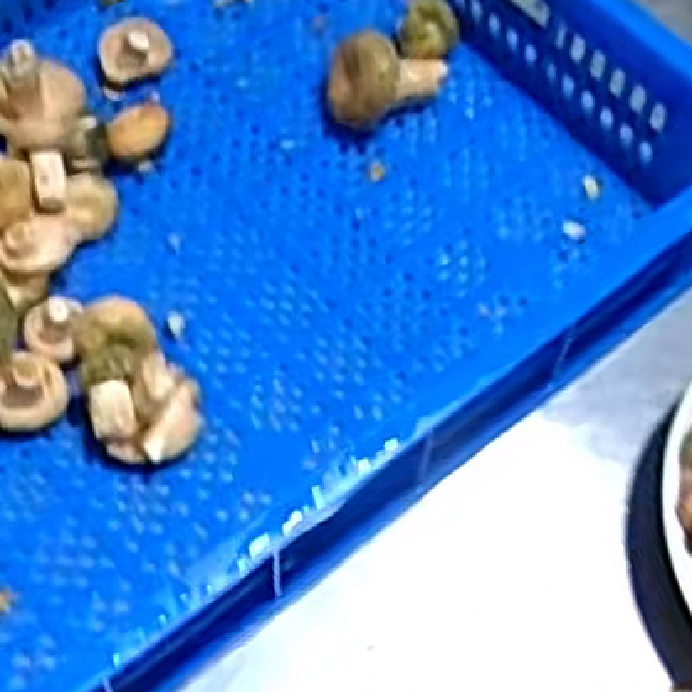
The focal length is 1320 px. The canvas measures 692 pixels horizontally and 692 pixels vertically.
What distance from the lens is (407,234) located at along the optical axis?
77.1cm

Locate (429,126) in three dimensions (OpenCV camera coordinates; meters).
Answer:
(0.050, -0.132, 0.810)

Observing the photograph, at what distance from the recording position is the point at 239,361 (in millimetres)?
727

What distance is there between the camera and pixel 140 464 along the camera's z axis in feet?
2.204

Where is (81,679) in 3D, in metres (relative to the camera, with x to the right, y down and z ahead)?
(-0.109, 0.137, 0.537)

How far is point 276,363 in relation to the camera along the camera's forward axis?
72.8 cm

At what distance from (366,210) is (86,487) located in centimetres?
23.3

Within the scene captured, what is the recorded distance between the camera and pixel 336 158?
0.797 metres

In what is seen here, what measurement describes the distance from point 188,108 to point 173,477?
0.247 m

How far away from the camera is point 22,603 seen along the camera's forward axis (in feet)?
2.103

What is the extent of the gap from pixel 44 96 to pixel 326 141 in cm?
17.0

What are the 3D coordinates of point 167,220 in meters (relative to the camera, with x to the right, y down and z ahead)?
(-0.104, -0.072, 0.768)

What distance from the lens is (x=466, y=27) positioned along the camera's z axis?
85.1 cm

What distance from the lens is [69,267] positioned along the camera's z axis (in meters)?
0.738

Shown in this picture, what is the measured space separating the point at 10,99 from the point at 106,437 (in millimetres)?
235

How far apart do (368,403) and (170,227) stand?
161 mm

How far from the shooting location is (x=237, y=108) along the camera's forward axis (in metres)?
0.814

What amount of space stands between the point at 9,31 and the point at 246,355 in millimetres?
268
